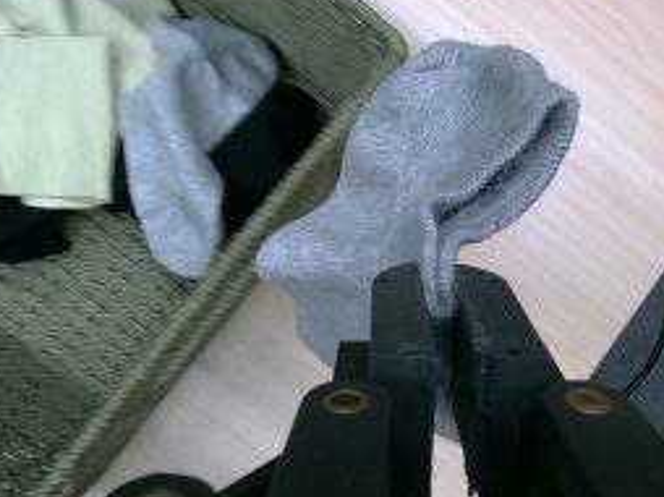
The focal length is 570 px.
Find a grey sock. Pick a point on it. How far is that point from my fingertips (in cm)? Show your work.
Where the fingertips would meet: at (430, 310), depth ≈ 11.2 cm
Grey sock: at (213, 79), depth ≈ 28.2 cm
Ahead = object depth − fingertip depth = 28.2 − 11.2 = 17.0 cm
Right of the fingertips ≈ -9.5 cm
Down from the fingertips ≈ -10.5 cm
Total distance = √(ahead² + right² + down²) = √(17.0² + (-9.5)² + (-10.5)²) = 22.1 cm
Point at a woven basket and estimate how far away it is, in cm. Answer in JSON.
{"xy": [6, 364], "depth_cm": 30.5}
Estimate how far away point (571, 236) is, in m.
0.335
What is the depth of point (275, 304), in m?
0.321
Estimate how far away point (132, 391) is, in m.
0.199
